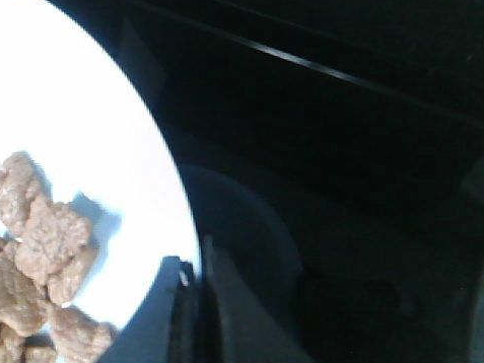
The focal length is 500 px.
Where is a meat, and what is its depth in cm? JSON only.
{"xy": [13, 187], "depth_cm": 14.2}
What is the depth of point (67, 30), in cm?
11.5
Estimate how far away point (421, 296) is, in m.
0.188
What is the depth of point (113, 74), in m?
0.111
